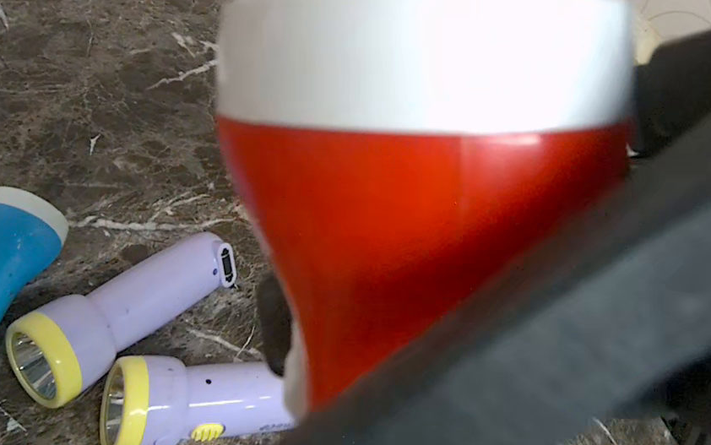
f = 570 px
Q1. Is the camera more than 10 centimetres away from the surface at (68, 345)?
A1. Yes.

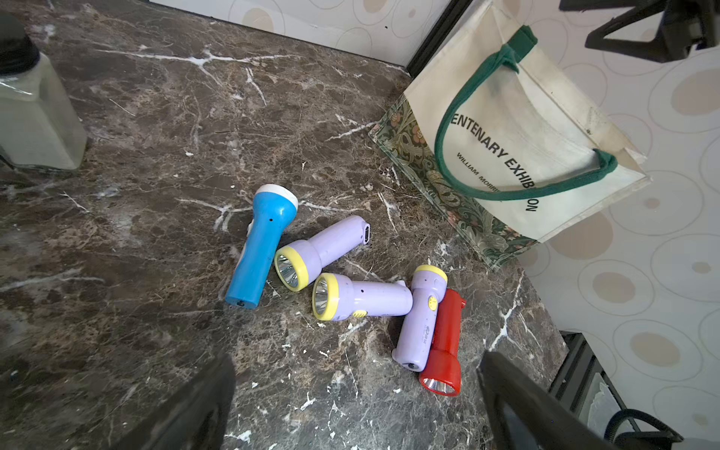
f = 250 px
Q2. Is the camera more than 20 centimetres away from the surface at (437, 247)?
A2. Yes.

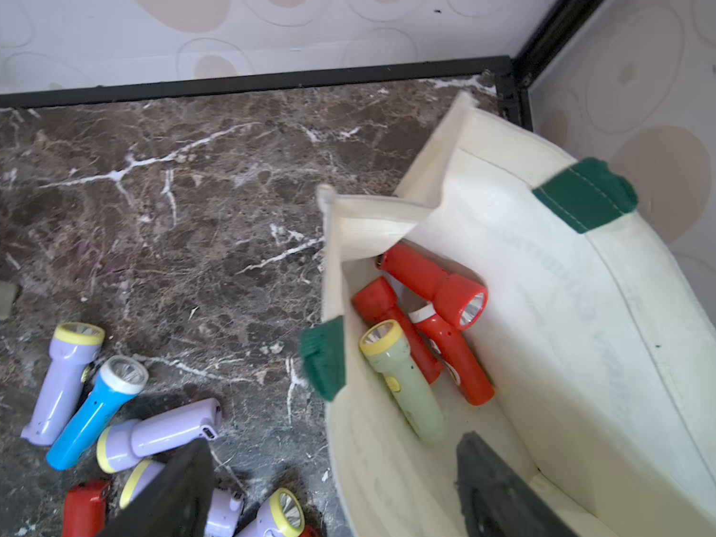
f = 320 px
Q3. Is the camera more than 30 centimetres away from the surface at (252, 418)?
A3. Yes.

